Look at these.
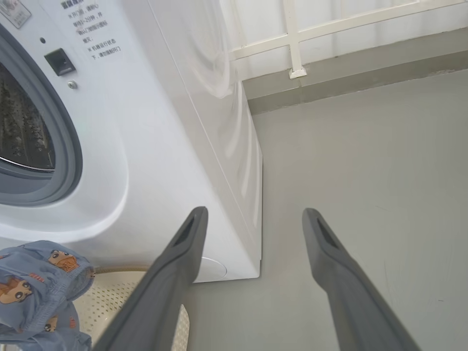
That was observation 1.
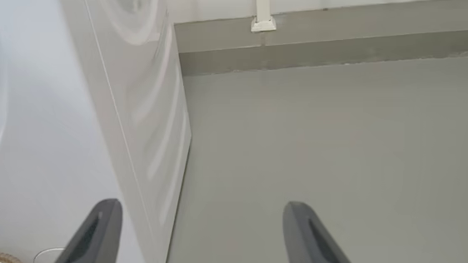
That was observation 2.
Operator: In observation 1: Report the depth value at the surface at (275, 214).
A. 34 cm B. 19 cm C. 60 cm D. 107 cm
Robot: C
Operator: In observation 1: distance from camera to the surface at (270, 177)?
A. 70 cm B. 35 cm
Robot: A
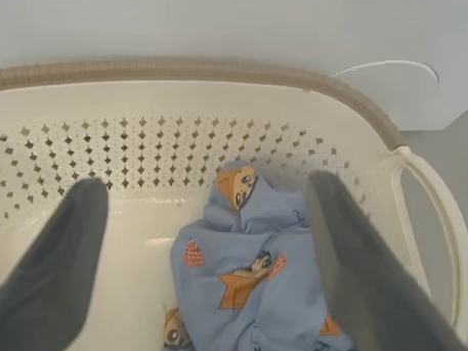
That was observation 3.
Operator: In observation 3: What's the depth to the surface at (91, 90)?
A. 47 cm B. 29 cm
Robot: B
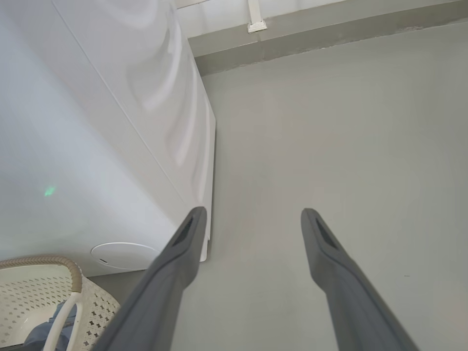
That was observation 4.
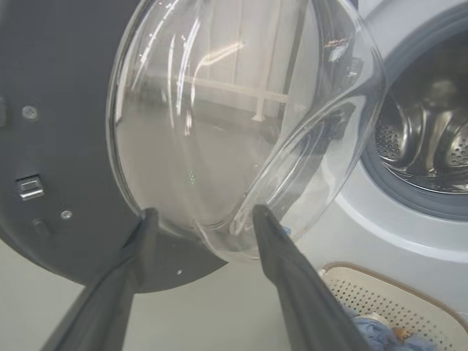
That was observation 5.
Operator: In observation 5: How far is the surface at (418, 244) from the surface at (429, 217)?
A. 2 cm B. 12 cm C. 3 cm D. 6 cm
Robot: D
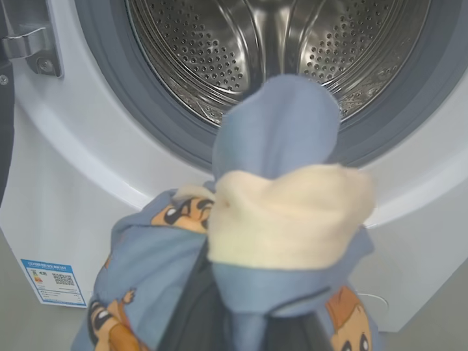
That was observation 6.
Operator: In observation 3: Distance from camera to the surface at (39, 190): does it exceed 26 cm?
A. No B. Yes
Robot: B
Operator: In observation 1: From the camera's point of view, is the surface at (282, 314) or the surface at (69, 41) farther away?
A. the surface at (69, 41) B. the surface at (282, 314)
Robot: B
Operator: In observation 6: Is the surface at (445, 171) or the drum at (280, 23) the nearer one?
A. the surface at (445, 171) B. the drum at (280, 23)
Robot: A
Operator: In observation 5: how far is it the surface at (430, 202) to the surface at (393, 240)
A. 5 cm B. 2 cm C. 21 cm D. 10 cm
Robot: D
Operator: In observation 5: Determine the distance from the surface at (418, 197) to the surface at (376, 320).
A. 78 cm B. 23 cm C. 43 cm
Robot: B
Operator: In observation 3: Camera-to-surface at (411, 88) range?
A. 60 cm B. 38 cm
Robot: B
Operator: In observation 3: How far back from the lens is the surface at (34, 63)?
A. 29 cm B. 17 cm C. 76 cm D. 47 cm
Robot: A
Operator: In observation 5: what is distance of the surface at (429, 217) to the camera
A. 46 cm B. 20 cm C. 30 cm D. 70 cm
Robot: A
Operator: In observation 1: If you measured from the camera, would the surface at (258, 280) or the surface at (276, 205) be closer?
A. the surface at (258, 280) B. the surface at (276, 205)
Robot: A
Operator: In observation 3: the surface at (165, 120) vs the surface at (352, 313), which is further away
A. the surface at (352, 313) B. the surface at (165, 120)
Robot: B
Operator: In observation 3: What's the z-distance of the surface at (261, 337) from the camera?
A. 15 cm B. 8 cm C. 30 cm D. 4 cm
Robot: C
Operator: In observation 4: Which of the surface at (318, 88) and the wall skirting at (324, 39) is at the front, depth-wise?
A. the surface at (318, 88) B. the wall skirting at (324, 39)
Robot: A
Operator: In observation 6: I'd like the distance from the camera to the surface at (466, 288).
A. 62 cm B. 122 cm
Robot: A
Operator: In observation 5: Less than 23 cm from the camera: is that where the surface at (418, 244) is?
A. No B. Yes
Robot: A
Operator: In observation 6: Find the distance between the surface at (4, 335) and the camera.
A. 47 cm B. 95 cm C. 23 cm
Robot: A
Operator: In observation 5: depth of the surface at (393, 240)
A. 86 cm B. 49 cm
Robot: B
